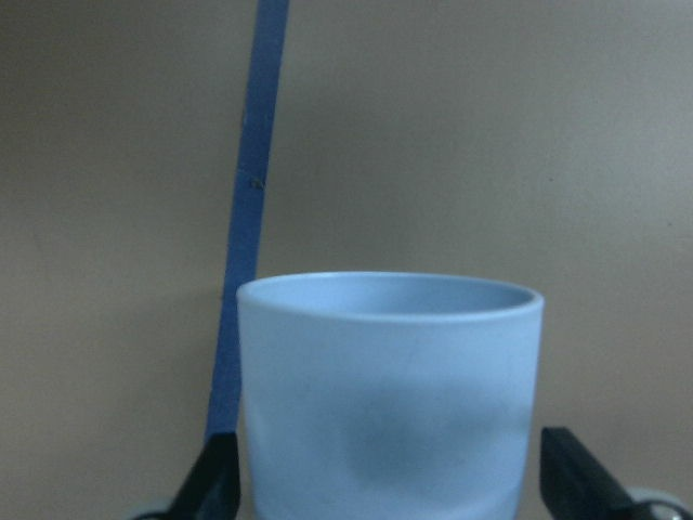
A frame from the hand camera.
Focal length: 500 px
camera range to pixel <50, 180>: 154 mm.
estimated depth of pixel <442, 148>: 176 mm.
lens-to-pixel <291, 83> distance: 166 mm.
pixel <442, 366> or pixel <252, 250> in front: Pixel <442, 366>.
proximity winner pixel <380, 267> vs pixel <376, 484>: Pixel <376, 484>.
